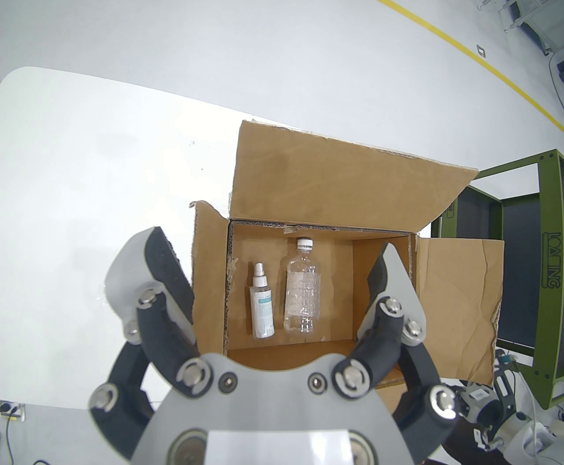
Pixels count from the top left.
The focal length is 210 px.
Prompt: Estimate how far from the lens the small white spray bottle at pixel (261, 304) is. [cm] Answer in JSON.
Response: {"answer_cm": 38.0}

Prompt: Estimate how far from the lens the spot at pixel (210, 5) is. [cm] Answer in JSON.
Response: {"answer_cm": 104.5}

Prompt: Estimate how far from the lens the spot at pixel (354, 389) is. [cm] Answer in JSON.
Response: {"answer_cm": 5.4}

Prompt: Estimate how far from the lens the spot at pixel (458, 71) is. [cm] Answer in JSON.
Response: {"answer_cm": 165.5}

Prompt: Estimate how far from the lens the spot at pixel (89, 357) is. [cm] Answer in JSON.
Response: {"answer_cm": 33.4}

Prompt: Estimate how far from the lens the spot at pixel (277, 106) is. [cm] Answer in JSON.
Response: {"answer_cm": 112.2}

